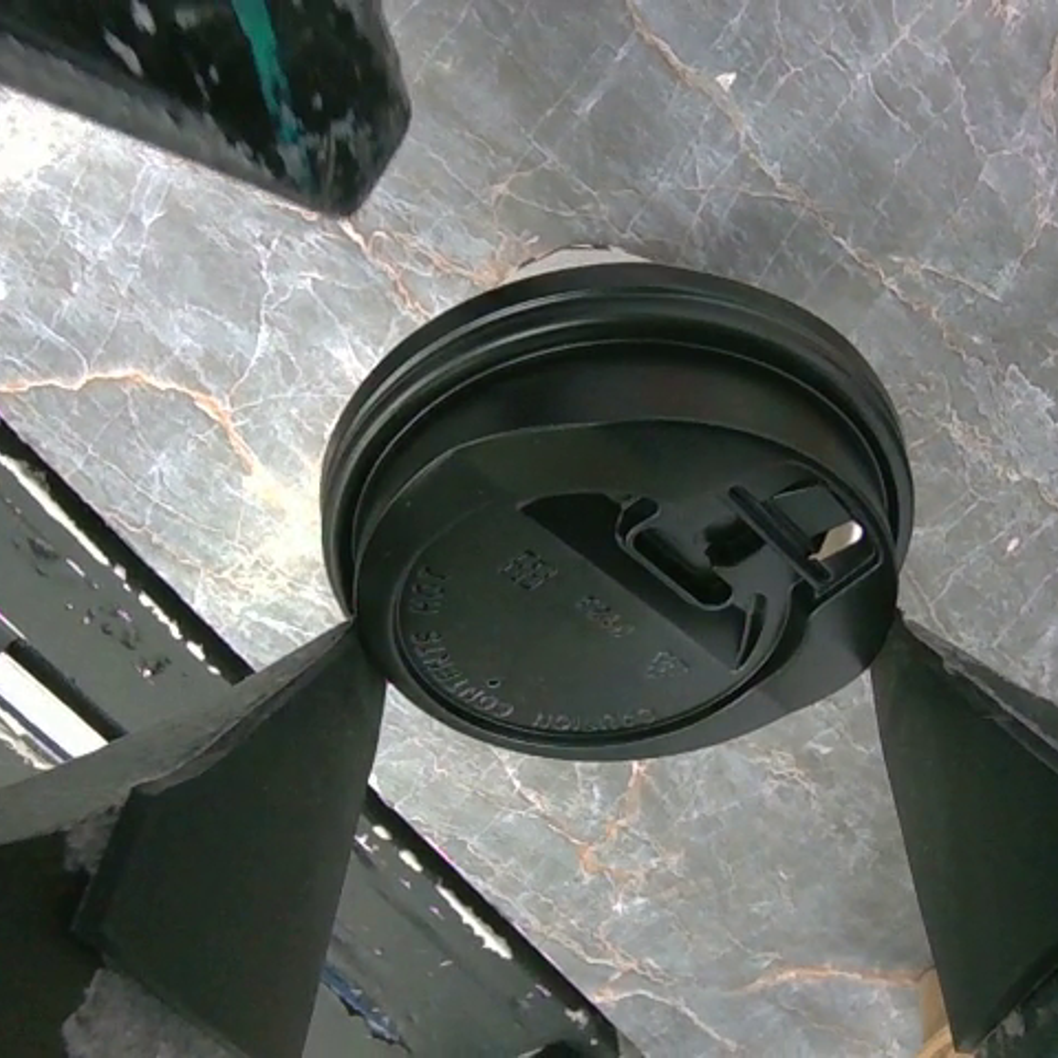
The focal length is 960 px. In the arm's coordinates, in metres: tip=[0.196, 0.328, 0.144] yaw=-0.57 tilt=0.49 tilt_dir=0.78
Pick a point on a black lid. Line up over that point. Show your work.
Black lid: pixel (622, 574)
Spot straight below the gripper: (626, 639)
Offset right in the image ~ -0.002 m
Offset up in the image ~ 0.019 m
Image right, in the arm's axes = (cos(yaw), sin(yaw)) = (cos(-0.57), sin(-0.57)) = (0.842, -0.540)
Image up, in the arm's axes = (-sin(yaw), cos(yaw)) = (0.540, 0.842)
Move = offset right * image right + offset up * image up = -0.002 * (0.842, -0.540) + 0.019 * (0.540, 0.842) = (0.009, 0.017) m
Goal = tip + move = (0.196, 0.328) + (0.009, 0.017) = (0.205, 0.345) m
Length of the move = sqrt(0.009**2 + 0.017**2) = 0.019 m
Lined up to begin with (within 0.02 m)? 0.019 < 0.02, so yes
